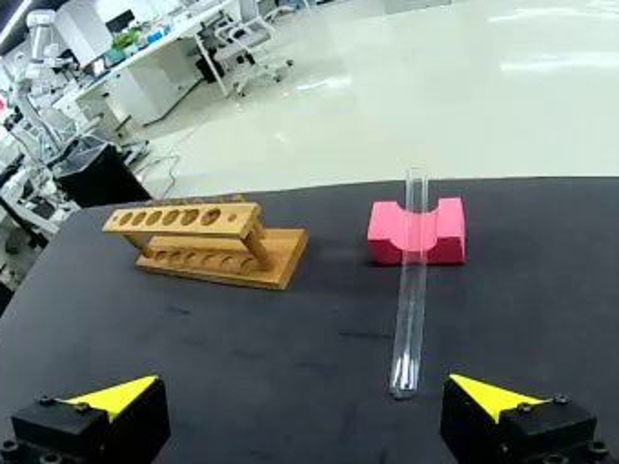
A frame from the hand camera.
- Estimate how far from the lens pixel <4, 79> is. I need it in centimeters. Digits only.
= 226
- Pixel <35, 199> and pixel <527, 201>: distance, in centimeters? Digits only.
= 267
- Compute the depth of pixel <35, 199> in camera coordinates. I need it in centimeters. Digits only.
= 207
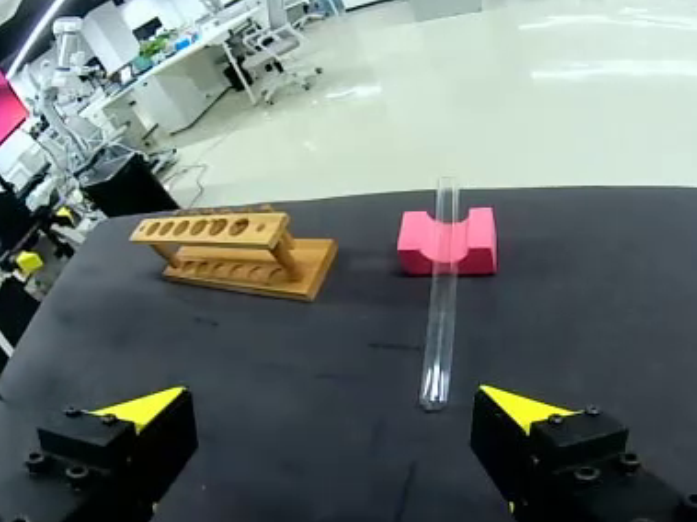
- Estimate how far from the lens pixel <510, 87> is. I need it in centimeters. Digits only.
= 200
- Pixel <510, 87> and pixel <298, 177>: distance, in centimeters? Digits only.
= 136
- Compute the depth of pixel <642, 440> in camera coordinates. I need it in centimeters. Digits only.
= 18
